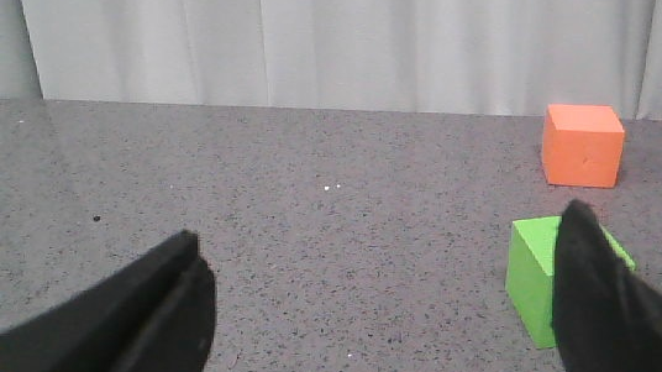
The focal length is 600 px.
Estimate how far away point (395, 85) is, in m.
0.731
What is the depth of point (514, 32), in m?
0.690
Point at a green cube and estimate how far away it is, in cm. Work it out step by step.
Location: (531, 257)
Edge pixels: (530, 335), (534, 219)
Size in pixels = sqrt((534 - 530)**2 + (335 - 219)**2) = 116 px
Actual size ~ 7.8 cm
Depth = focal length * actual size / size in pixels = 600 * 7.8 / 116 = 40.3 cm
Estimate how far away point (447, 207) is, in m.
0.555
